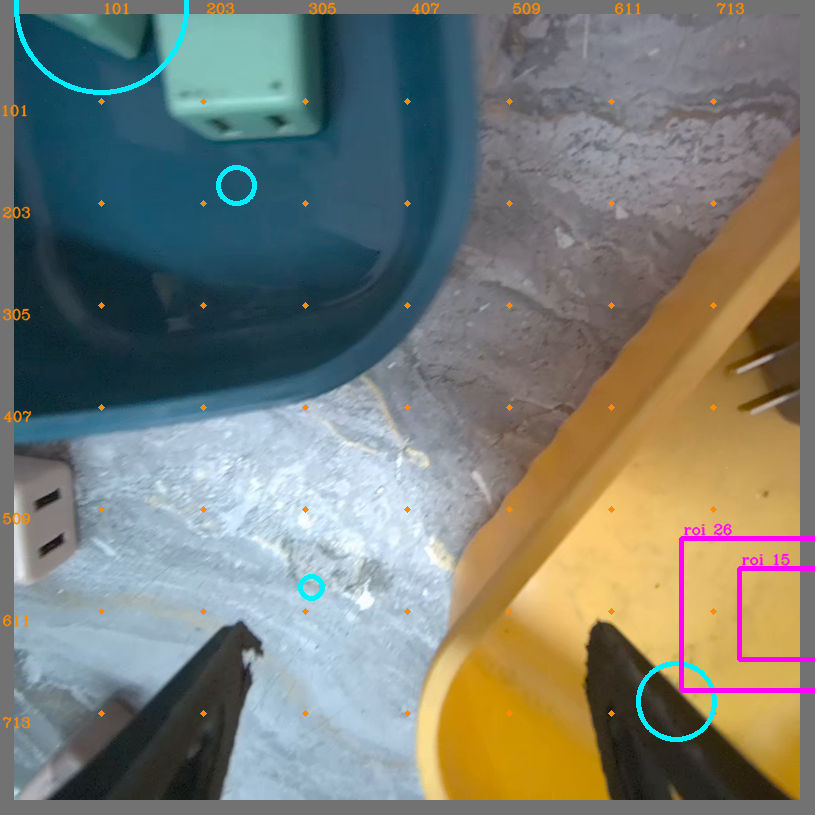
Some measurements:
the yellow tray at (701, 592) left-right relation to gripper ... Right
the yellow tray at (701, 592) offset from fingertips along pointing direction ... 5.6 cm
